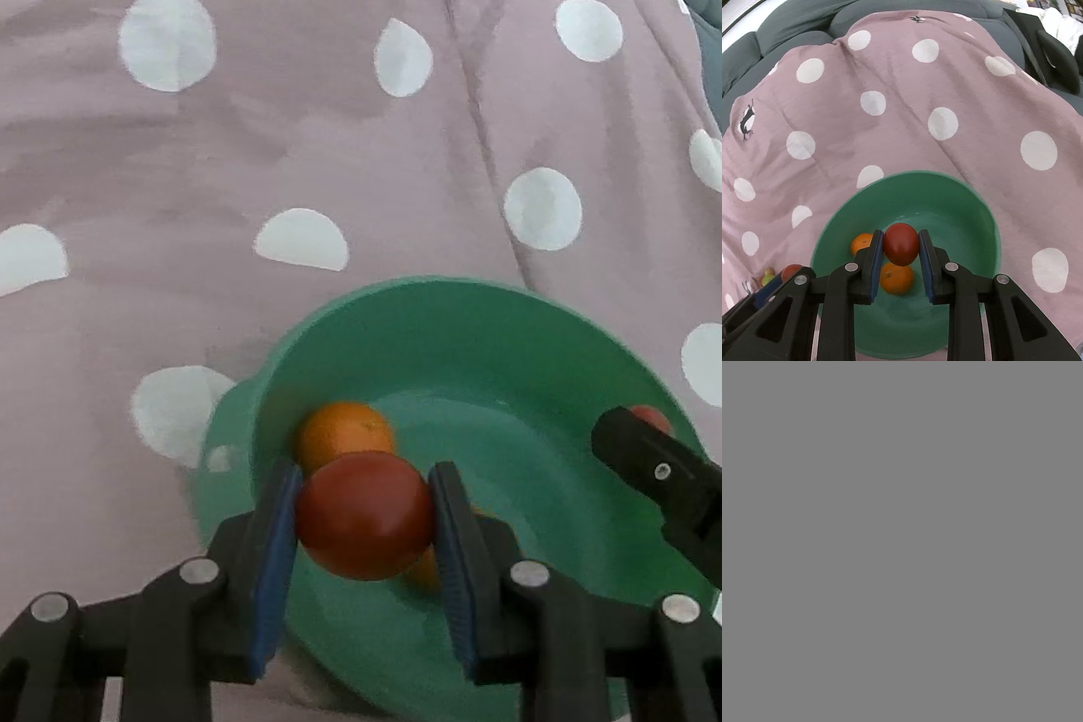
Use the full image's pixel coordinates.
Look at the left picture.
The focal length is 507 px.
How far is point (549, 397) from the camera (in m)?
0.266
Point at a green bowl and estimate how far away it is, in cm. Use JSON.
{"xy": [533, 339], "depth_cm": 25.5}
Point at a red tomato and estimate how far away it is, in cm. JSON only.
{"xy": [365, 526], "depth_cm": 10.2}
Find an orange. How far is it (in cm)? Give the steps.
Pixel: (345, 434)
Edges: (294, 446), (387, 421)
Span in the image = √((387 − 294)² + (446 − 421)²) = 96 px
Actual span ≈ 4.2 cm
Depth = focal length × actual span / span in the image = 507 × 4.2 / 96 = 22.2 cm
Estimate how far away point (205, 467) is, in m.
0.159
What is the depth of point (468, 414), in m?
0.272
